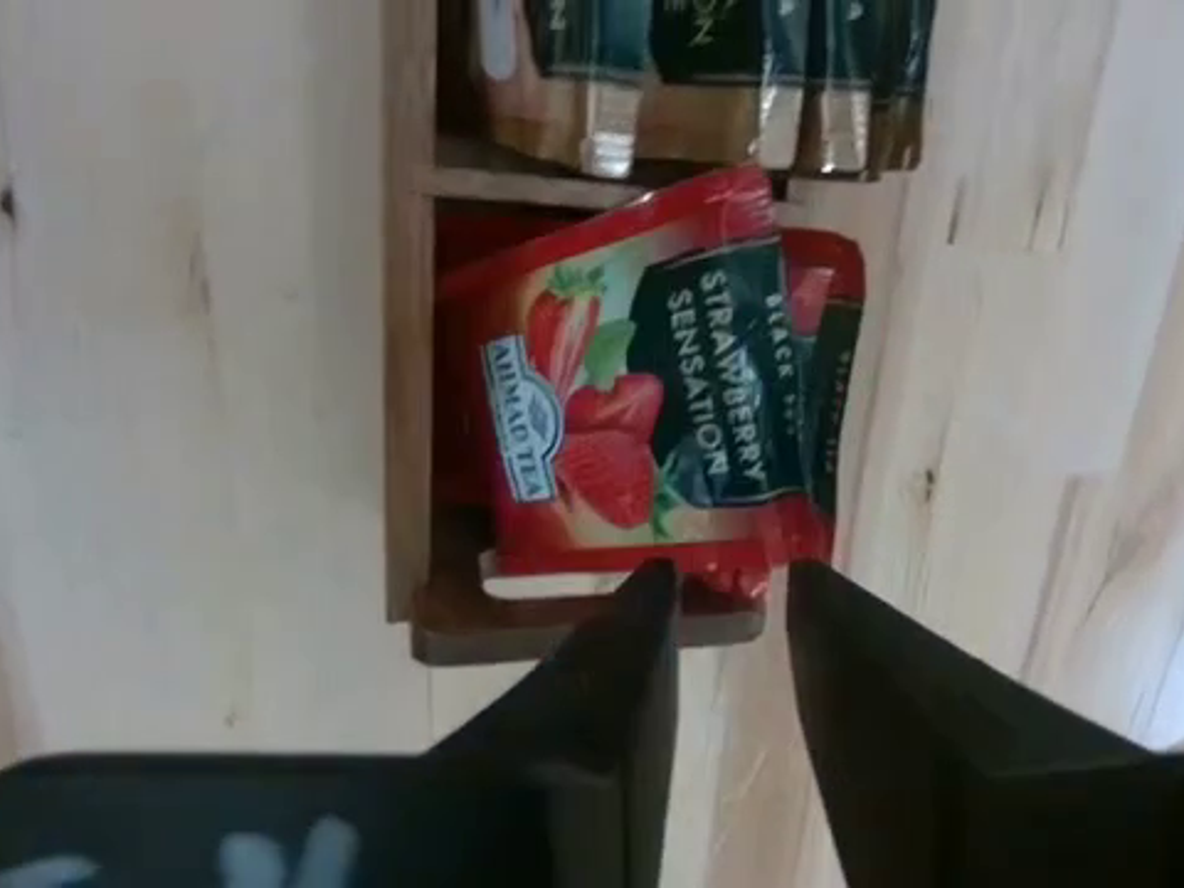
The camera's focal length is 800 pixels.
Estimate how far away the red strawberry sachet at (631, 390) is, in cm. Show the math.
True size ≈ 5.7 cm
Edges: (475, 418), (801, 361)
Size in pixels = √((801 - 475)² + (418 - 361)²) = 331 px
Depth = focal length · true size / size in pixels = 800 · 5.7 / 331 = 13.8 cm
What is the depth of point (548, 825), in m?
0.04
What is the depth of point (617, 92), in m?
0.12
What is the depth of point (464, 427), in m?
0.14
